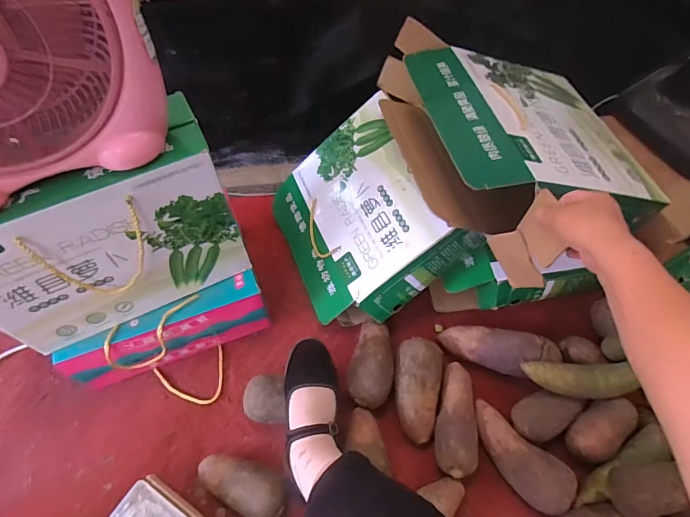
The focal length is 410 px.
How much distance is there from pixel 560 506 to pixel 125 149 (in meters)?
0.769

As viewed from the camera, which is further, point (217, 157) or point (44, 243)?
point (217, 157)

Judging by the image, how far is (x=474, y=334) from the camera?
751 mm

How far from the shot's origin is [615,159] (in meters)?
0.647

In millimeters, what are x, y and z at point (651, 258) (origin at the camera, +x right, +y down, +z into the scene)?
(261, 0, 351)

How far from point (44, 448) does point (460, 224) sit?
78.9cm

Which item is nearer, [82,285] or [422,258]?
[82,285]

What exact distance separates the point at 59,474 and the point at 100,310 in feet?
0.965

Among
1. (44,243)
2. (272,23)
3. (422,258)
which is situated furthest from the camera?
(272,23)

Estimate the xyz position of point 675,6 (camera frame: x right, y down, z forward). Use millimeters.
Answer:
(630, -481, 786)

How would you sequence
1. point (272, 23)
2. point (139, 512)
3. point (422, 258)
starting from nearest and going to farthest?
point (139, 512)
point (422, 258)
point (272, 23)

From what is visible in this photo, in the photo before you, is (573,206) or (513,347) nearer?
(573,206)

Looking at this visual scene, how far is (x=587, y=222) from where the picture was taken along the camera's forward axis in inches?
15.95

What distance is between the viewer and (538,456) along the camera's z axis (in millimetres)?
634

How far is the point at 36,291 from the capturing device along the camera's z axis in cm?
55.2

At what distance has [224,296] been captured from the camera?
703 millimetres

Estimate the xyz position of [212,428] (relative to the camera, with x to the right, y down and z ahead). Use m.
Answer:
(-0.235, 0.302, 0.731)

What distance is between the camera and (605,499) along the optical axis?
615 mm

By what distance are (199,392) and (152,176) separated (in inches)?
16.55

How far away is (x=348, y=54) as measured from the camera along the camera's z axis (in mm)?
972

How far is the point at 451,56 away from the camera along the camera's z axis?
2.334 ft

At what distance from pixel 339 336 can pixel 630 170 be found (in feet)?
1.866

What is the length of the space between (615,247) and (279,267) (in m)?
0.679
